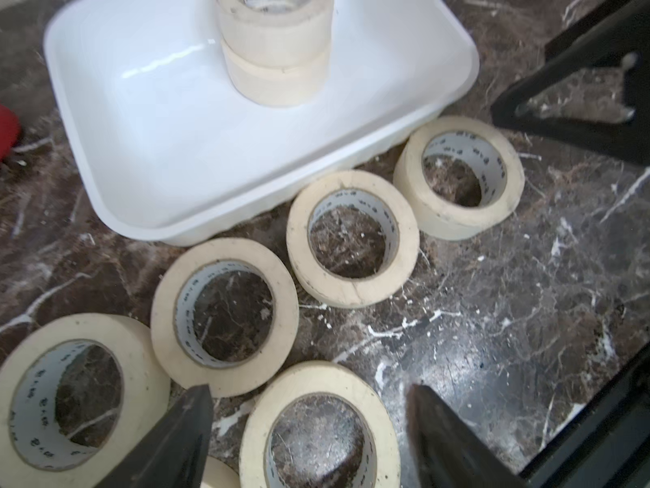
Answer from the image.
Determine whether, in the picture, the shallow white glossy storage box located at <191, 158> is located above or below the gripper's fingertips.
above
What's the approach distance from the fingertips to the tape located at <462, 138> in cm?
about 23.1 cm
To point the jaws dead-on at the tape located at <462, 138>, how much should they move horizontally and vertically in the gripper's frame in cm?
right 15.6 cm; up 5.2 cm
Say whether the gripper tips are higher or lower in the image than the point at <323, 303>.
lower
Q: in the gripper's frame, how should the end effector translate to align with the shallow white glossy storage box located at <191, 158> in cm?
left 12.5 cm; up 3.2 cm
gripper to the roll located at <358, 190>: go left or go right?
right
